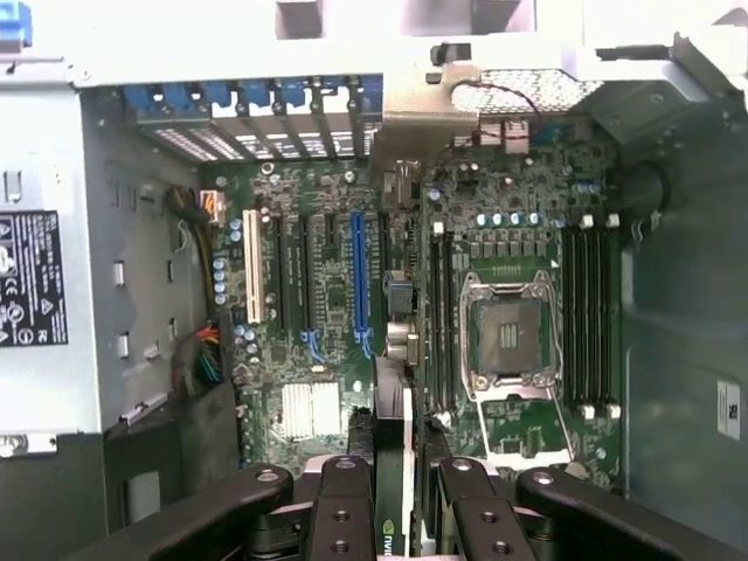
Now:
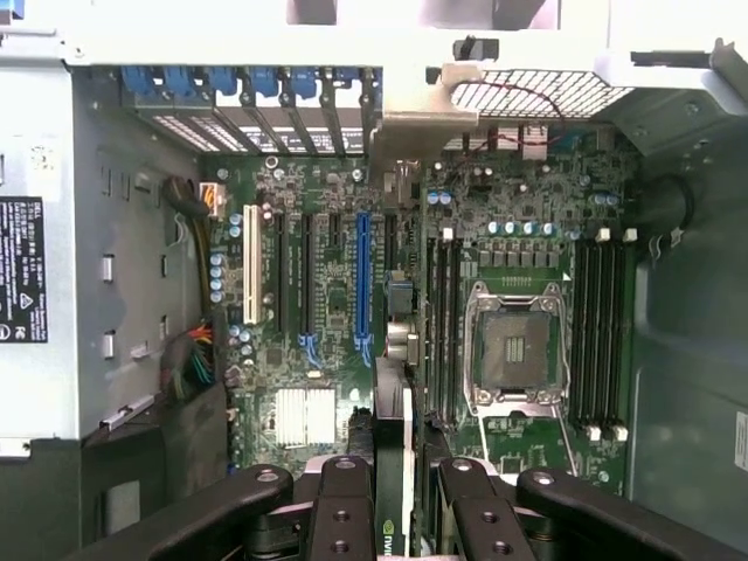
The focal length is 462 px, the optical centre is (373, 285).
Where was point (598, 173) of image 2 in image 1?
[580, 163]
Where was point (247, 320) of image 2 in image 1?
[251, 320]
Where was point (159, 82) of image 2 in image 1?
[159, 98]
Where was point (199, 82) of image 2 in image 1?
[196, 96]
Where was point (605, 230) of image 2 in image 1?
[588, 217]
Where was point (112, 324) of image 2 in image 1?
[126, 326]
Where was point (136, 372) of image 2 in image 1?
[150, 370]
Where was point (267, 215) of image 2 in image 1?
[265, 219]
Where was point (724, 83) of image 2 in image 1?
[684, 73]
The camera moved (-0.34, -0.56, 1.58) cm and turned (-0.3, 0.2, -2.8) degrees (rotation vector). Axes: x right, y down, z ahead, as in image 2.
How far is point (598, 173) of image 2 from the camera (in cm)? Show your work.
Same point in image 1: (580, 163)
Lens distortion: small
Corrected for the turn = (580, 163) rotated by (0.3, -0.2, 2.8) degrees = (584, 171)
Shift in x = 584 - 598 = -14 px
Pixels from centre = 584 - 373 = 211 px
Depth = (focal length * move right - pixels from centre * move ahead) / shift = (462 * (-0.34) - 211 * 1.58) / (-14) = (-157.08 - 333.38) / (-14) = -490.46 / (-14) = 35.0 cm
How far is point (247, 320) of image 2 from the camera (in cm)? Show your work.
Same point in image 1: (251, 320)
Lens distortion: small
Corrected for the turn = (251, 320) rotated by (0.3, -0.2, 2.8) degrees = (248, 312)
Shift in y = 312 - 320 = -8 px, too small to triangulate
Depth by eye ≈ 33.3 cm
